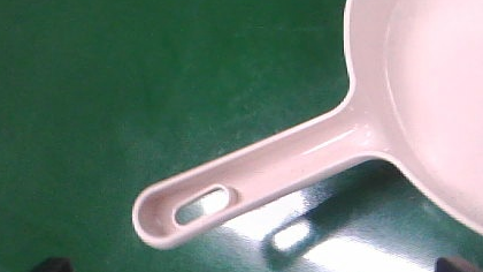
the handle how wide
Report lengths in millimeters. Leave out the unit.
29
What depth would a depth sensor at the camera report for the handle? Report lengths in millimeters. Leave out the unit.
275
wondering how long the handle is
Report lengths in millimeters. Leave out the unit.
121
